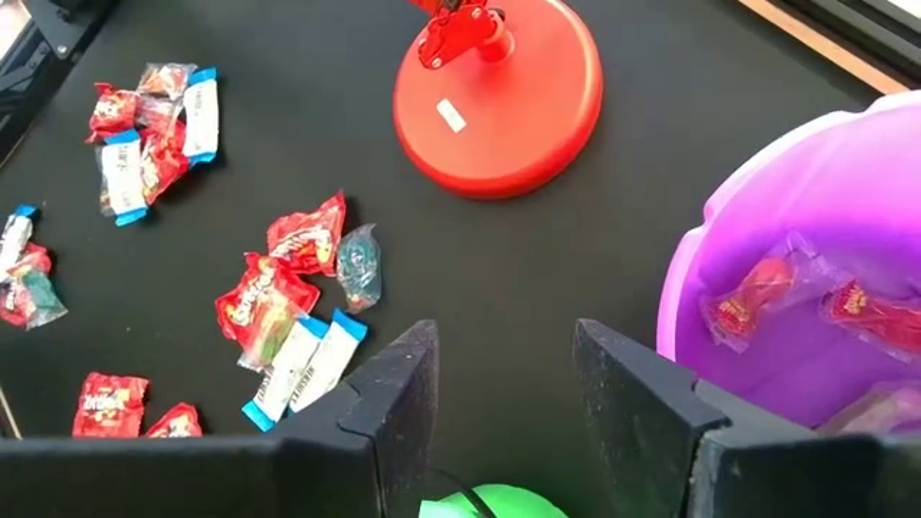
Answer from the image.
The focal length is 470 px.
Scanning the photo from top to bottom, which of the red sweet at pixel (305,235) or the red candy at pixel (177,425) would you reach first? the red sweet
If the red candy at pixel (177,425) were slid sideways to the nearer side edge of the photo, which edge would it reach, left or right? left
